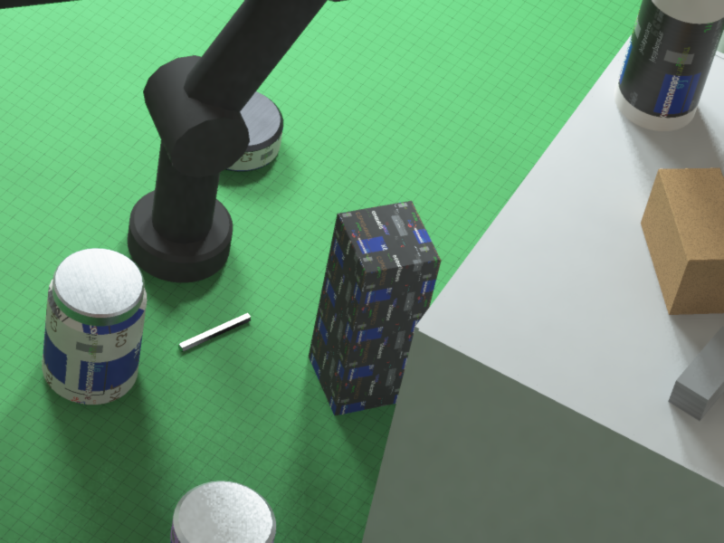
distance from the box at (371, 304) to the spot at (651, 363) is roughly 0.35 metres
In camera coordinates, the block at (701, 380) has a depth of 1.80 metres.
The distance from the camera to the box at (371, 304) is 2.13 metres.
